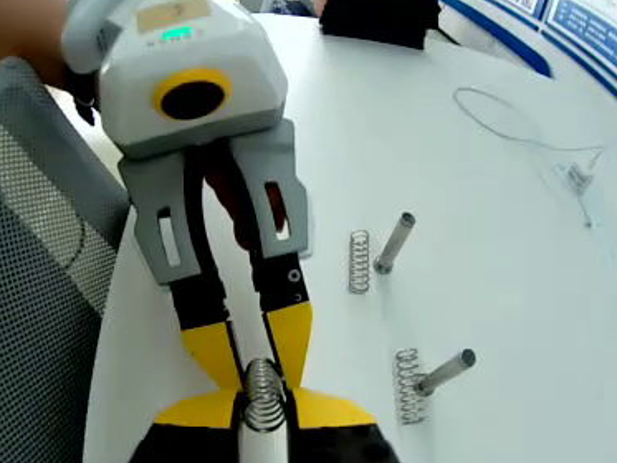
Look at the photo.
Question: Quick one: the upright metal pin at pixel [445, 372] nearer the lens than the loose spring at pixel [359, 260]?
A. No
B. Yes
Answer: B

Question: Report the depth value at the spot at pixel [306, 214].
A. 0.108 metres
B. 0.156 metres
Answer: B

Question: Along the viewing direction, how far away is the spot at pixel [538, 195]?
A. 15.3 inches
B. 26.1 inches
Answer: A

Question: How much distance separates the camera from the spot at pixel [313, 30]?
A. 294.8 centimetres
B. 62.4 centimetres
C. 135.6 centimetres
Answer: B

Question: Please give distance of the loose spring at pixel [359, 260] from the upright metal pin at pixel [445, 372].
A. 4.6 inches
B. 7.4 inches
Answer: A

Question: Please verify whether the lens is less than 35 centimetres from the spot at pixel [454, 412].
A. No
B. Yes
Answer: B

